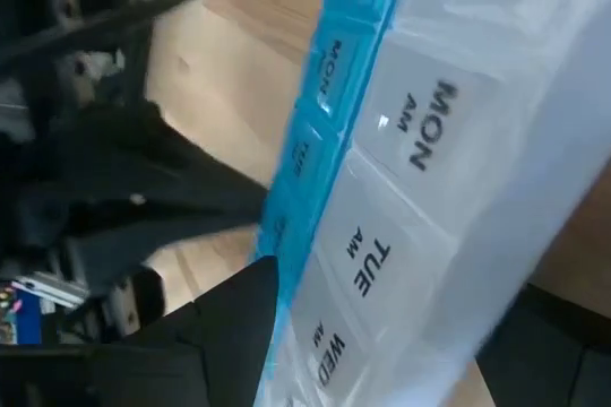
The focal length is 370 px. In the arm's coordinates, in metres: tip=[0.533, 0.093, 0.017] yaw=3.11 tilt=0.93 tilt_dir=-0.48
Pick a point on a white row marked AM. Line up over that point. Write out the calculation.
White row marked AM: at (419, 226)
Spot straight below the gripper: (365, 267)
Gap right in the picture ≈ 0.033 m
Gap up in the picture ≈ 0.014 m
Picture right, in the arm's axes = (cos(yaw), sin(yaw)) = (cos(3.11), sin(3.11)) = (-1.000, 0.032)
Picture up, in the arm's axes = (-sin(yaw), cos(yaw)) = (-0.032, -1.000)
Move = gap right × picture right + gap up × picture up = 0.033 × (-1.000, 0.032) + 0.014 × (-0.032, -1.000) = (-0.033, -0.013) m
Target = tip + move = (0.533, 0.093) + (-0.033, -0.013) = (0.500, 0.080) m
Length of the move = √((-0.033)² + (-0.013)²) = 0.035 m
Lined up before the move (within 0.02 m)? 0.035 ≥ 0.02, so no
